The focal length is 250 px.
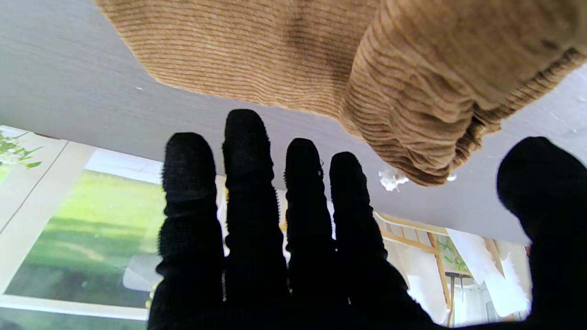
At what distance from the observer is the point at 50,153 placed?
347 mm

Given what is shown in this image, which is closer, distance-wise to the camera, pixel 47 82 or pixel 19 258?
pixel 47 82

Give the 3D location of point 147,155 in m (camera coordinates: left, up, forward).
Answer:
(0.207, 0.010, 0.339)

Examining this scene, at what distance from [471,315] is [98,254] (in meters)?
0.710

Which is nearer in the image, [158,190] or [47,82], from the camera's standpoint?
[47,82]

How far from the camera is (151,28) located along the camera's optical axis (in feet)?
0.402

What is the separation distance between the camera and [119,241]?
347 mm

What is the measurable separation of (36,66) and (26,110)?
11.3 centimetres

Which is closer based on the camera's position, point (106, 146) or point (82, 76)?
point (82, 76)

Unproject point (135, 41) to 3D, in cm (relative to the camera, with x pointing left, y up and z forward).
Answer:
(8.5, 6.3, 12.9)

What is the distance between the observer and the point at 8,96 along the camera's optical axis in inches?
8.98

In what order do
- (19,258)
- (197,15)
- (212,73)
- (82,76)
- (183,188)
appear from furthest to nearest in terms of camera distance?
(19,258), (82,76), (212,73), (197,15), (183,188)

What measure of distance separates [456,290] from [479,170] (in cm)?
43.8

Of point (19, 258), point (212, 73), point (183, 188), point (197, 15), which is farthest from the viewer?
point (19, 258)

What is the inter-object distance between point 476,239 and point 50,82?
79.1cm

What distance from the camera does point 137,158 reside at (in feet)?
1.268

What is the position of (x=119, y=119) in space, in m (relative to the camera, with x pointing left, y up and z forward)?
(0.178, 0.043, 0.246)

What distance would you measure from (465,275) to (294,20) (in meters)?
0.664

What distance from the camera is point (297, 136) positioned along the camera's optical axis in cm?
22.8

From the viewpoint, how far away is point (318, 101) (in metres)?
0.156

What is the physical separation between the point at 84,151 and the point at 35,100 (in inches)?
6.22

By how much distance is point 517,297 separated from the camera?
1.995ft

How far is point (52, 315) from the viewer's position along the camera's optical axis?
0.967ft
